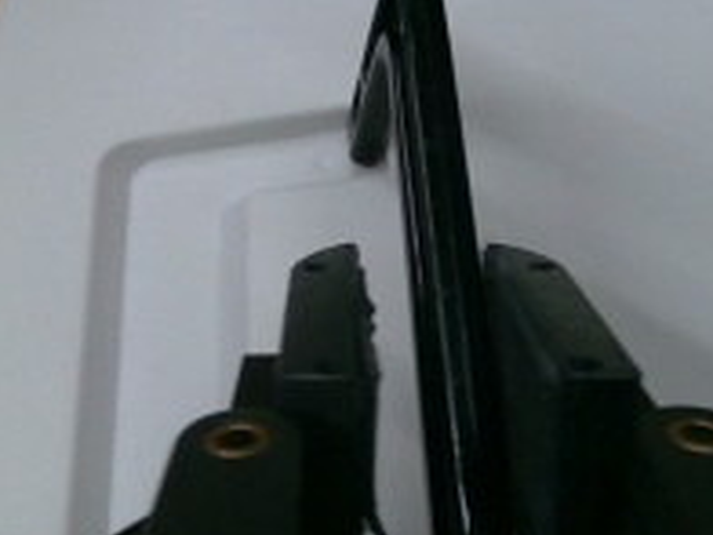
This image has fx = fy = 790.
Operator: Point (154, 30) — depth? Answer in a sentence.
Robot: The depth of point (154, 30) is 17.2 centimeters.
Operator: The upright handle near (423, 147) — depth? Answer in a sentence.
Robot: The depth of the upright handle near (423, 147) is 8.8 centimeters.
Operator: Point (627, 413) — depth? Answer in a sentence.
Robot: The depth of point (627, 413) is 6.9 centimeters.
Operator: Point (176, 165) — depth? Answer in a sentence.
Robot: The depth of point (176, 165) is 16.4 centimeters.
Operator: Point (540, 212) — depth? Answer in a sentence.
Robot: The depth of point (540, 212) is 14.1 centimeters.
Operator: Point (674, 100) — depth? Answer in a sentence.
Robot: The depth of point (674, 100) is 14.5 centimeters.
